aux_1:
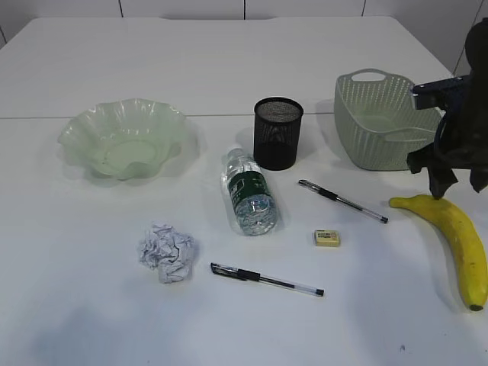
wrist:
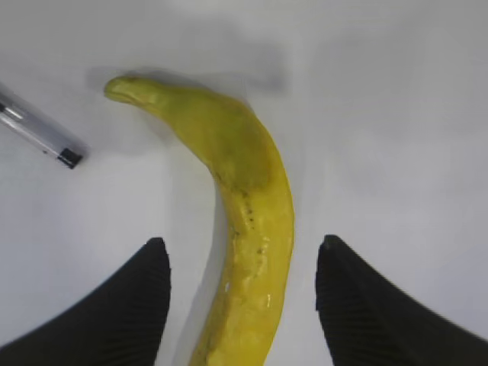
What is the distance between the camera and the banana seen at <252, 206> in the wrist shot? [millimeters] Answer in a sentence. The depth of the banana seen at <252, 206> in the wrist shot is 168 millimeters.
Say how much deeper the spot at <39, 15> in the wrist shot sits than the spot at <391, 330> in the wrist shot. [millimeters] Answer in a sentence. The spot at <39, 15> in the wrist shot sits deeper in the scene than the spot at <391, 330> in the wrist shot, by 103 millimeters.
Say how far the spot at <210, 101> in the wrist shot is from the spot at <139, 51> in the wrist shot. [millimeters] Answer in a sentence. Measured in 3D, the distance from the spot at <210, 101> in the wrist shot to the spot at <139, 51> in the wrist shot is 47 millimeters.
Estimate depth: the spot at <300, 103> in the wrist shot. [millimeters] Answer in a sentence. The distance between the camera and the spot at <300, 103> in the wrist shot comes out to 203 millimeters.
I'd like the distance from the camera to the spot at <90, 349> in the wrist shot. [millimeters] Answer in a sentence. The camera sees the spot at <90, 349> in the wrist shot at a depth of 65 millimeters.
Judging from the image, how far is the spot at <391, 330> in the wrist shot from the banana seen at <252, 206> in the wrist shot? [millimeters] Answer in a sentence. Measured point to point, the spot at <391, 330> in the wrist shot and the banana seen at <252, 206> in the wrist shot are 102 millimeters apart.
